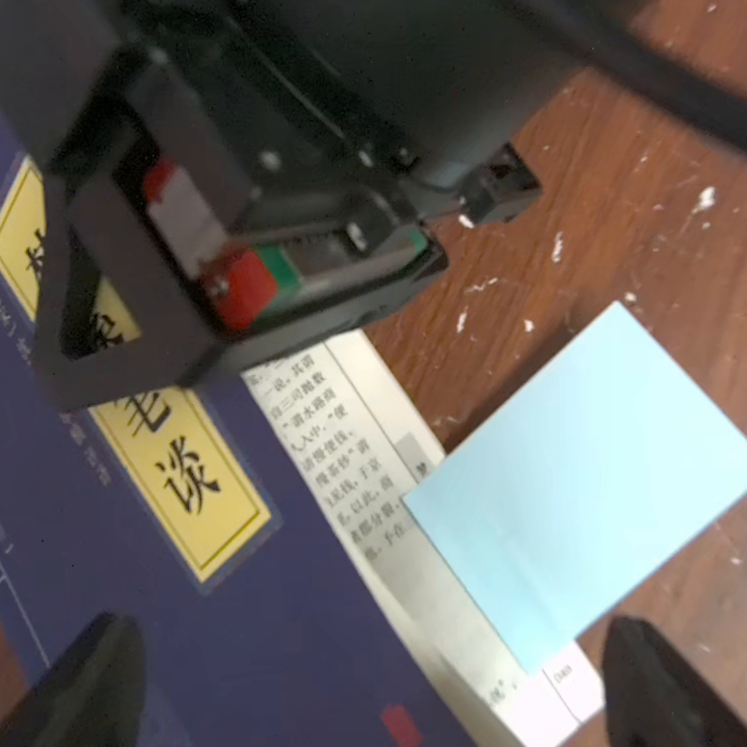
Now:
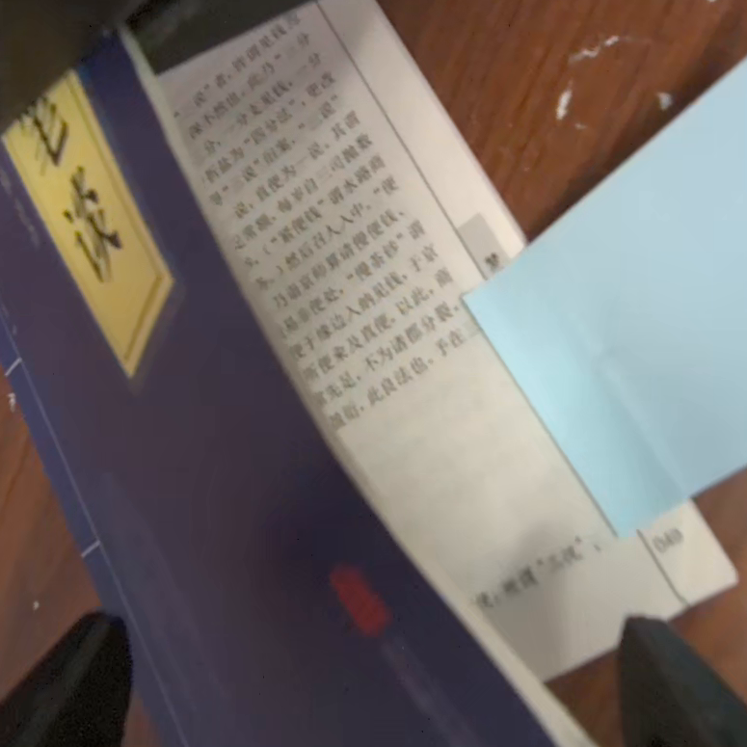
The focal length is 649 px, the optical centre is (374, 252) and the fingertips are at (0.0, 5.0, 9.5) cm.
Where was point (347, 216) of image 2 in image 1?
[307, 436]
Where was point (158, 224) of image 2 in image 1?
[260, 478]
